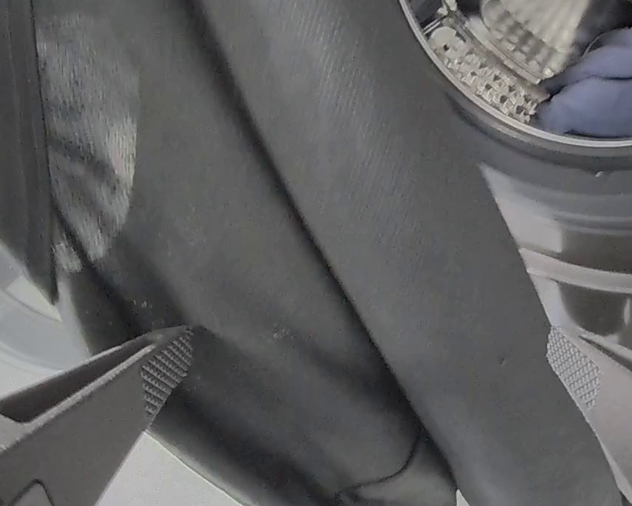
Along the viewing direction, how far away is the surface at 590,197? Measure in inches.
8.9
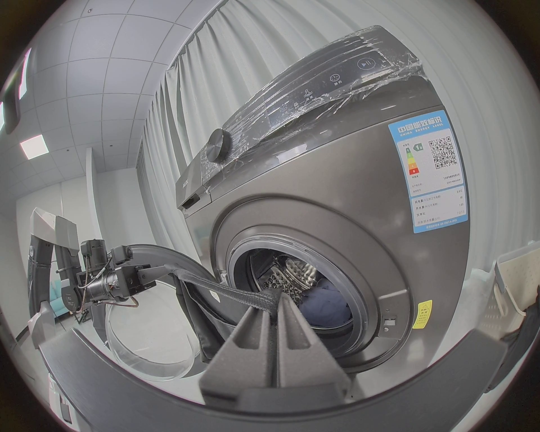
Along the viewing direction, how far away is the surface at 387,184? Measure in inches.
4.7
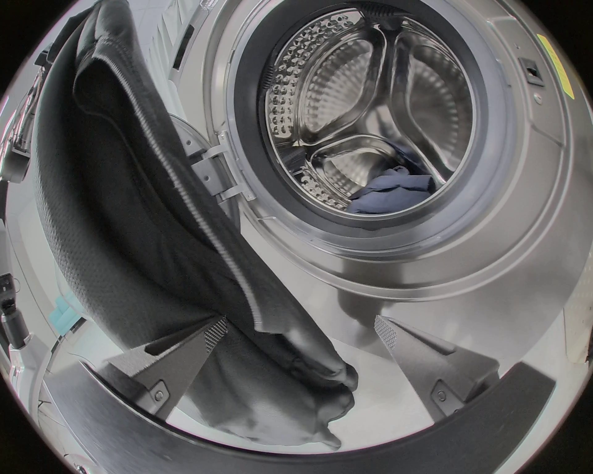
Along the viewing direction, how far away is the surface at 203,157? Measure in inches.
8.8
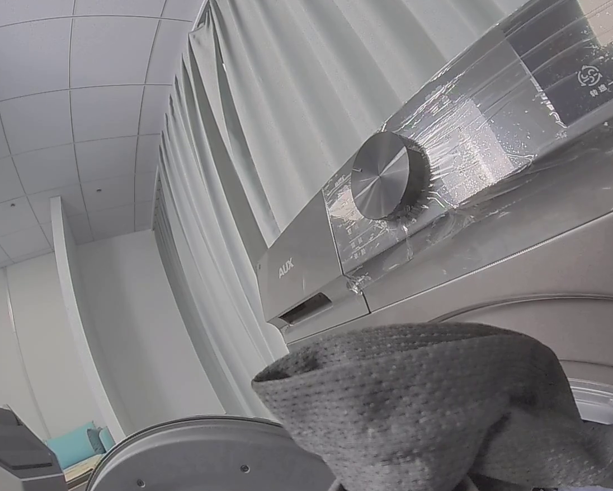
Along the viewing direction, how far away is the surface at 307,132? Measure in inches.
43.9
